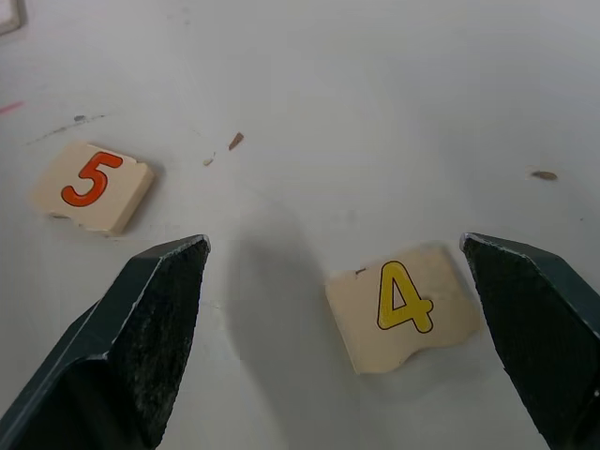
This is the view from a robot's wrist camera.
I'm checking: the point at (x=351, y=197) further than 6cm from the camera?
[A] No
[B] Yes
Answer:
[B] Yes
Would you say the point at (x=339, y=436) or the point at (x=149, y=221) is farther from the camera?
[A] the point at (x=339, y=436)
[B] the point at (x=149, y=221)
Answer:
[B] the point at (x=149, y=221)
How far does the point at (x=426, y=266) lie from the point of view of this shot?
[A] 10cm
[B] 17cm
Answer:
[A] 10cm
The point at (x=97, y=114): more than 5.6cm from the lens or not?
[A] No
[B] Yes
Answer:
[B] Yes
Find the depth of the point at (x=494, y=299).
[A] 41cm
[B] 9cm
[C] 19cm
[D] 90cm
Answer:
[B] 9cm
